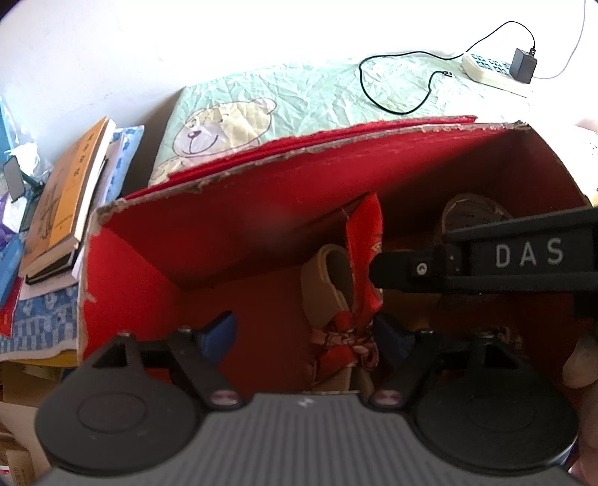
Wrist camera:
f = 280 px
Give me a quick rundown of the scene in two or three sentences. The gripper is over an open red box holding a tan item with a red ribbon tied on it, plus other items in shadow. Behind the box is a pale green cloth with a bear print, with a black cable and a white power strip on it. Books and other clutter are stacked on the left.
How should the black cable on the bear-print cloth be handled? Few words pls Grip gently, don't yank the plugged-in end.
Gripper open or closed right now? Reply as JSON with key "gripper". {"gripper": "open"}
Tell me how far into the scene the point at pixel (x=325, y=288) sits, measured from the camera. Around 18.7 cm.
